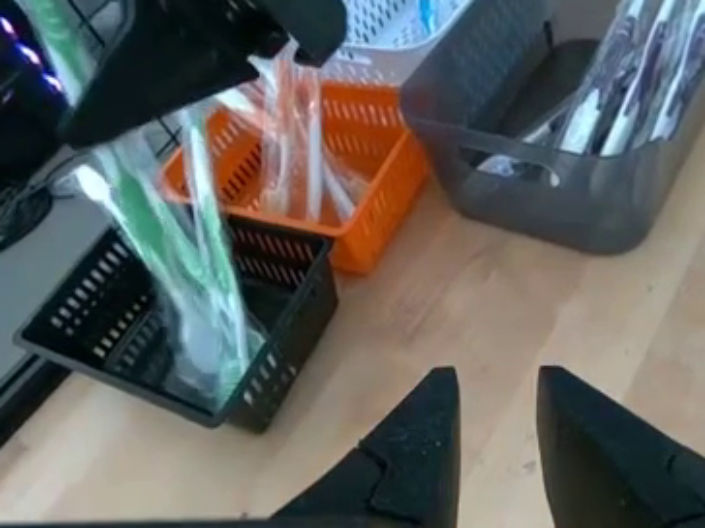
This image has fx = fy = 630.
(1) What's the z-distance of the orange bin at (330,192) from the camera? (Unit: inches) Just the number.
Solution: 15.0
(2) What's the z-distance of the surface at (374,24) from the camera? (Unit: inches) Just the number.
Solution: 19.9
(3) What's the z-distance of the surface at (564,84) from the camera? (Unit: inches) Just the number.
Solution: 16.2
(4) What's the z-distance of the surface at (41,84) from the camera? (Unit: inches) Just the number.
Solution: 90.5
(5) What's the z-distance of the surface at (308,140) from the camera? (Unit: inches) Just the number.
Solution: 15.0
(6) What's the z-distance of the surface at (605,480) from the camera? (Unit: inches) Just the number.
Solution: 2.7
